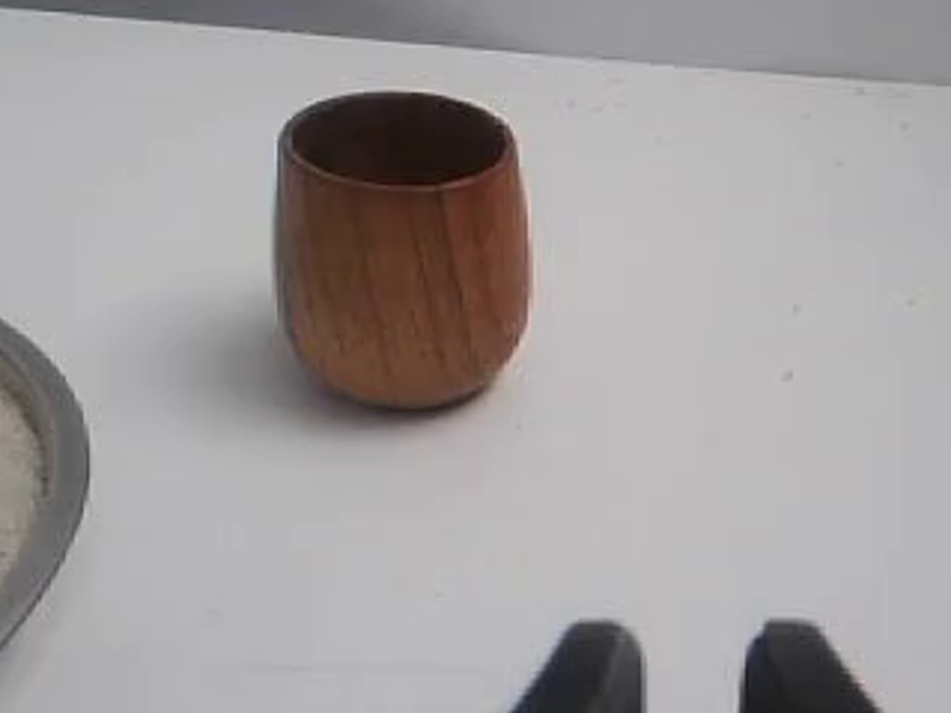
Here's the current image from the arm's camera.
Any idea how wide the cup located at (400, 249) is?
7.3 centimetres

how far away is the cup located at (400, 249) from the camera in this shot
40.2 centimetres

